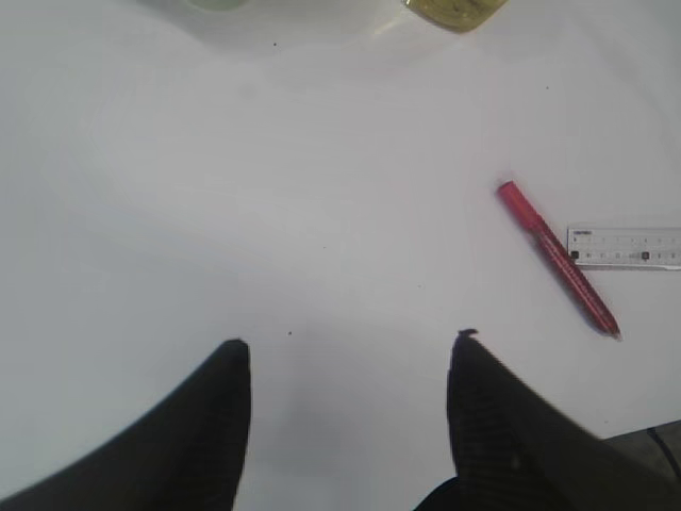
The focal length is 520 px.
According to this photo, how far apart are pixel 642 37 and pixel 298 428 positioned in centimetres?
34.7

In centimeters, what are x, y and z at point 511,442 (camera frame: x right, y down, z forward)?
(2.7, 3.2, 8.3)

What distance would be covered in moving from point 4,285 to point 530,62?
1.133 ft

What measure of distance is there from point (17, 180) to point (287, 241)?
15.2 centimetres

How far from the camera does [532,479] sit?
2.92 inches

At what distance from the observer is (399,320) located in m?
0.330

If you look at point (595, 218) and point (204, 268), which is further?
point (595, 218)

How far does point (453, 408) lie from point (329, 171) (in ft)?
0.738

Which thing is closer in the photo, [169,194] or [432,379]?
[169,194]

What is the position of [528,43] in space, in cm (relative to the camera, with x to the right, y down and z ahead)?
(12.4, -12.9, 34.9)

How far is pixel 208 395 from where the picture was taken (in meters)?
0.091

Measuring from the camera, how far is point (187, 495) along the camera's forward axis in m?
0.076

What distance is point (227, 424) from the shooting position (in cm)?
9.9

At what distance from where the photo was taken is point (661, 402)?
14.38 inches

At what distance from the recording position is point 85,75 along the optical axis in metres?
0.297

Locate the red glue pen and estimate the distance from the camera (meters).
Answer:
(559, 259), 0.343 meters

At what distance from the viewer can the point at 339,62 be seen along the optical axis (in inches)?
12.80

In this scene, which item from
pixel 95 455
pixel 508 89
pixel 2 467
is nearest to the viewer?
pixel 95 455
